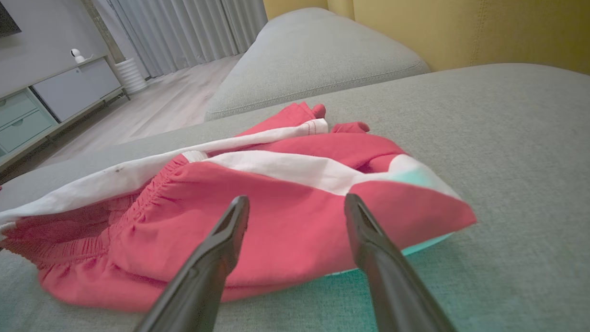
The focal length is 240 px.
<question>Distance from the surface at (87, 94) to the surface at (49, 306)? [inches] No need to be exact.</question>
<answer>110 in</answer>
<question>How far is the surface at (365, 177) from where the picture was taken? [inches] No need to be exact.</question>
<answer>5 in</answer>
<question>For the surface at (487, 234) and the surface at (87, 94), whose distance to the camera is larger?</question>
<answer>the surface at (87, 94)</answer>
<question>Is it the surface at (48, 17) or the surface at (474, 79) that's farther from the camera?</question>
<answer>the surface at (48, 17)</answer>
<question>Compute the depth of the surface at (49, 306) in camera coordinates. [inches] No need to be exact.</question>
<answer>6 in</answer>
